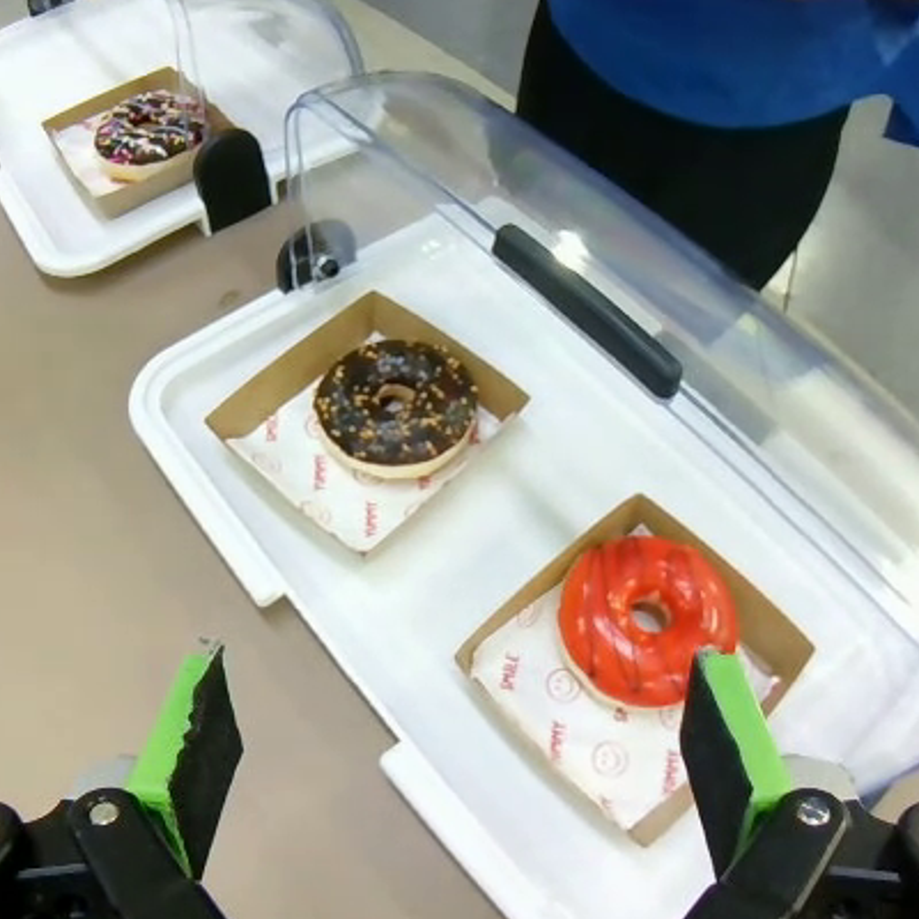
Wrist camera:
If a wiper moved leftward across the whole photo, which would it pass later, the chocolate donut at (398, 400) or the red-glazed donut at (653, 575)? the chocolate donut
Supposing the image were spun a quarter turn twice, would the chocolate donut at (398, 400) lie to the left or right of the red-glazed donut at (653, 575)? right
